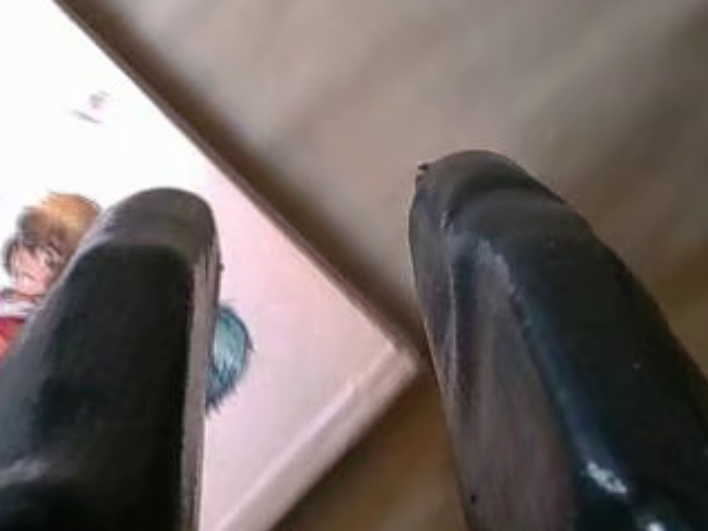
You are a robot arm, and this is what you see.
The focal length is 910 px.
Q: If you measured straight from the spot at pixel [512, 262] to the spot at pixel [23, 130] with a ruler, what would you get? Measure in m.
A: 0.132 meters
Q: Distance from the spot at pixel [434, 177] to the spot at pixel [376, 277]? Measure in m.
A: 0.031 meters
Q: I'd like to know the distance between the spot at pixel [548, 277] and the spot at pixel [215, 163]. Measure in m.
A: 0.100 meters
